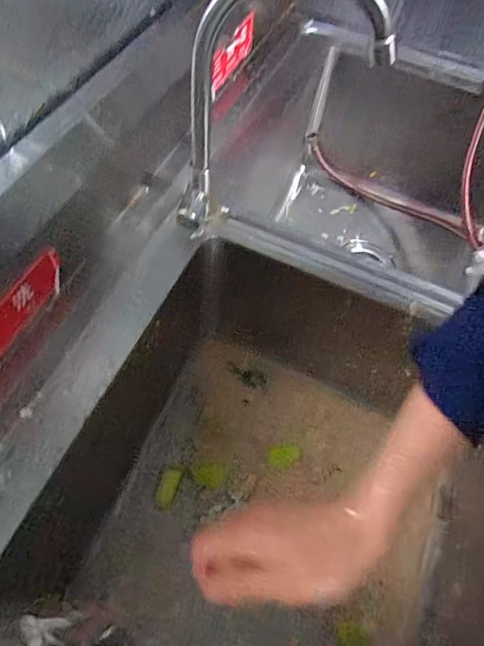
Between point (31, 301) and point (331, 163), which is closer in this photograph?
point (31, 301)

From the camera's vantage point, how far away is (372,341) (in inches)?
25.27

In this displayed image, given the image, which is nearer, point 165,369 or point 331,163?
point 165,369

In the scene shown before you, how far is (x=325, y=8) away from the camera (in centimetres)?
66.5

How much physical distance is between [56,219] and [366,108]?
0.575 m

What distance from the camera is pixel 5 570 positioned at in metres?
0.482

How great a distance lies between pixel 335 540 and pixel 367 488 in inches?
1.50

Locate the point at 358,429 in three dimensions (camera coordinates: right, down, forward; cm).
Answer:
(16.4, 14.7, 64.8)

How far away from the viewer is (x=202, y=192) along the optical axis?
0.464m

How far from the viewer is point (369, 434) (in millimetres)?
646

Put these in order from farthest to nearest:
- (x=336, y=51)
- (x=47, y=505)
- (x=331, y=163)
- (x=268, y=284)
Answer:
(x=331, y=163)
(x=336, y=51)
(x=268, y=284)
(x=47, y=505)

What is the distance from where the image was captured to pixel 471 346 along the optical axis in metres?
0.348

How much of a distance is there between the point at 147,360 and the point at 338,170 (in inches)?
20.93

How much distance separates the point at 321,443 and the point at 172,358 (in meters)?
0.240

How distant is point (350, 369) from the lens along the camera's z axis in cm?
65.8

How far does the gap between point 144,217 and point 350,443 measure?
414mm

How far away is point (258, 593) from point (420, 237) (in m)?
0.679

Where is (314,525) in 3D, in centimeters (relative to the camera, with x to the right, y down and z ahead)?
(4.6, 12.8, 29.9)

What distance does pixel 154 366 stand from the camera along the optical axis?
638 mm

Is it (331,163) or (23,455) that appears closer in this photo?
(23,455)

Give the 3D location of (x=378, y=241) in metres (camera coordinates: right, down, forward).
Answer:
(0.249, -0.151, 0.814)

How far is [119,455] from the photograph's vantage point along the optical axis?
0.584m

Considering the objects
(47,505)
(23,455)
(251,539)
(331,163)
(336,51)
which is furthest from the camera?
(331,163)
